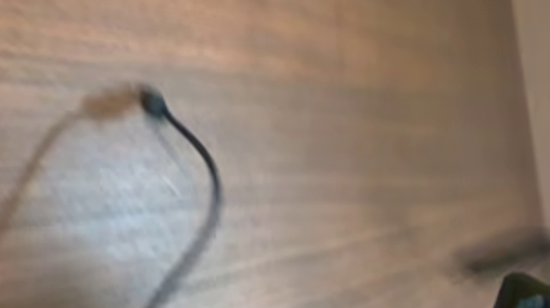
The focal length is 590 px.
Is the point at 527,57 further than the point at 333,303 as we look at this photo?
Yes

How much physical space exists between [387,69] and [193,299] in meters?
0.29

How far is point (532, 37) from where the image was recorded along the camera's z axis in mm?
846

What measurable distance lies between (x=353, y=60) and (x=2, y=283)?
12.90 inches

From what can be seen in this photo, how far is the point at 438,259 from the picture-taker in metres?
0.57

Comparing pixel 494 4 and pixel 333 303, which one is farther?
pixel 494 4

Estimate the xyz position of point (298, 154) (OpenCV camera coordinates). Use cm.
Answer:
(1.5, 0.0, 41.6)

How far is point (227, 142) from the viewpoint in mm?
359

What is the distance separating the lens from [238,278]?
1.180 feet

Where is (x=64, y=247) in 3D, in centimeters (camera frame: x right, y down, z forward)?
(-9.7, 4.3, 26.8)

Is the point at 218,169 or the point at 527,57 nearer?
the point at 218,169

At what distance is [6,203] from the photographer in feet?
0.81

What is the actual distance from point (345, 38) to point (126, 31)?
0.22 metres

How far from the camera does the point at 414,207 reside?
548 millimetres

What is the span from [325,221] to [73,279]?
20.9cm

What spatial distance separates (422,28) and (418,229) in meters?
0.20

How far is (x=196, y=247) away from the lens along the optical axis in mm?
334

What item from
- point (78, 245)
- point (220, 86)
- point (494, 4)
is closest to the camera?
point (78, 245)

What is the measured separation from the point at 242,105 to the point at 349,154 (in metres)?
0.13

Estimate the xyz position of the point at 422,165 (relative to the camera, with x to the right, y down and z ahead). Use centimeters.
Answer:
(13.5, 1.0, 56.7)

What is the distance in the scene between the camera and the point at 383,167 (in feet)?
1.67

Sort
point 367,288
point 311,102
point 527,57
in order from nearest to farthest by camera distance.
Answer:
point 311,102 → point 367,288 → point 527,57

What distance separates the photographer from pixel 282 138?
40.3cm
